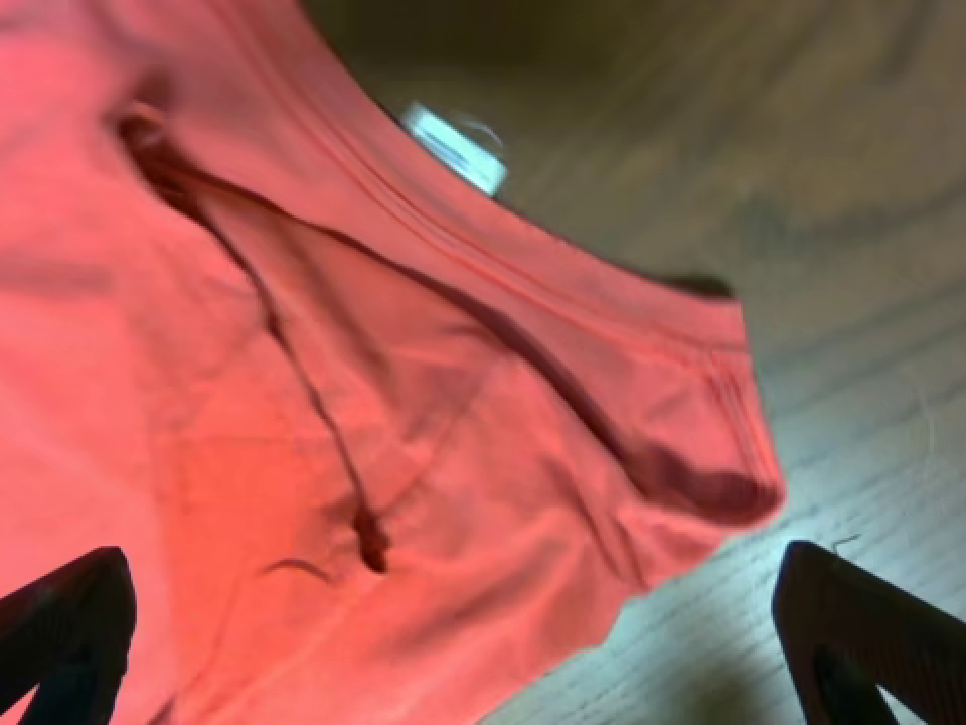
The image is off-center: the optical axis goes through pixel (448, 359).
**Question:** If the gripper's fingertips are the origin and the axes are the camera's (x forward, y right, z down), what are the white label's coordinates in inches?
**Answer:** [4.3, 0.2, -3.9]

